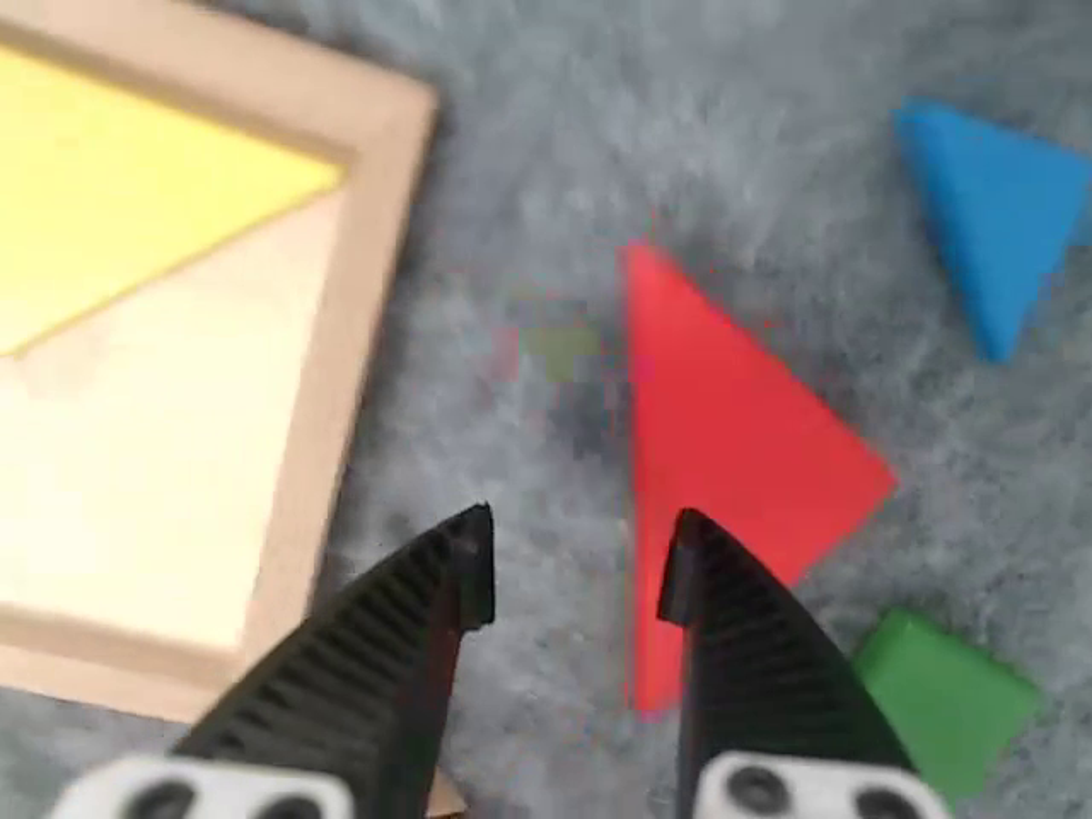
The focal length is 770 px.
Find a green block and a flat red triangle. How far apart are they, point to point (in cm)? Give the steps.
Green block: pixel (939, 700), depth ≈ 15.1 cm
Flat red triangle: pixel (734, 444), depth ≈ 14.0 cm
Gap in the image plane ≈ 6.6 cm
Depth gap = 15.1 - 14.0 = 1.1 cm
Distance = √(gap in the image plane² + depth gap²) = √(6.6² + 1.1²) = 6.7 cm
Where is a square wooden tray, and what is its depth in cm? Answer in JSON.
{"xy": [367, 307], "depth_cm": 12.6}
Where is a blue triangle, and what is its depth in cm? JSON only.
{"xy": [990, 205], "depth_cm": 12.5}
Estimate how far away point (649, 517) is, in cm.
14.5
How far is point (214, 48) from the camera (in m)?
0.114
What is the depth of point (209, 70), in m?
0.115
